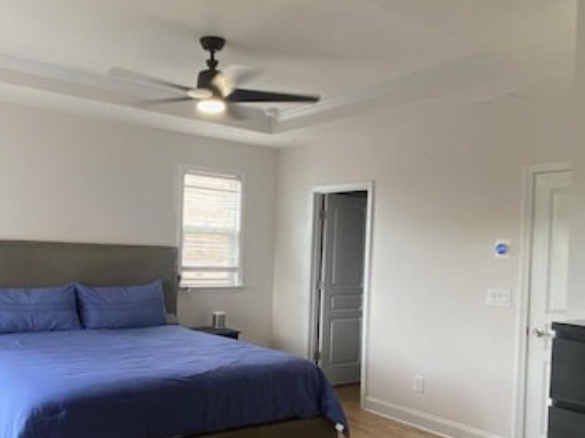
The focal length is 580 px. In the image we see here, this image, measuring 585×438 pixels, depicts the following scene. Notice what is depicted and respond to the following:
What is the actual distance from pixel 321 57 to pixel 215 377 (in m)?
2.15

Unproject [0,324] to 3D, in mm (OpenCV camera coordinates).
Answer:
(-2081, 751, 3875)

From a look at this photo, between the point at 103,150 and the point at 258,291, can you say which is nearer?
the point at 103,150

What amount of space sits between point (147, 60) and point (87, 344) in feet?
6.41

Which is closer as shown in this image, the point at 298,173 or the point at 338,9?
the point at 338,9

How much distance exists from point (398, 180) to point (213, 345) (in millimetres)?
2230

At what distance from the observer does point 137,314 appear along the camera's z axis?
15.0ft

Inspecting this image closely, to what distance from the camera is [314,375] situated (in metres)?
3.50

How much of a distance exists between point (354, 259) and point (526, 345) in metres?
2.27

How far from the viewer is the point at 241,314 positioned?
19.5ft

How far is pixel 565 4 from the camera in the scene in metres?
2.67

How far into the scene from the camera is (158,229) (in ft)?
17.4

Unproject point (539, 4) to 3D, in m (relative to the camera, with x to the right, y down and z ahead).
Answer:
(1.04, -0.91, 2.69)

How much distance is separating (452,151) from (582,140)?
2301 mm

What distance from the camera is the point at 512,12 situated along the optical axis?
277cm

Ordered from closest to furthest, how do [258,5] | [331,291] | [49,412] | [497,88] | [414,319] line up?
[49,412] < [258,5] < [497,88] < [414,319] < [331,291]

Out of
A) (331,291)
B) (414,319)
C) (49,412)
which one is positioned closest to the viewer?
(49,412)

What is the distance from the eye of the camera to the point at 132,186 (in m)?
5.14

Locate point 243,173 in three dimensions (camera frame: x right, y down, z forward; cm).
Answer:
(-52, -46, 596)

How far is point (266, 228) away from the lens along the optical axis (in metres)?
6.18

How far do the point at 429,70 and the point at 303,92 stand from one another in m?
1.01

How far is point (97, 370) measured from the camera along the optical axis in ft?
9.55

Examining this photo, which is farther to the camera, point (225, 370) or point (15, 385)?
point (225, 370)
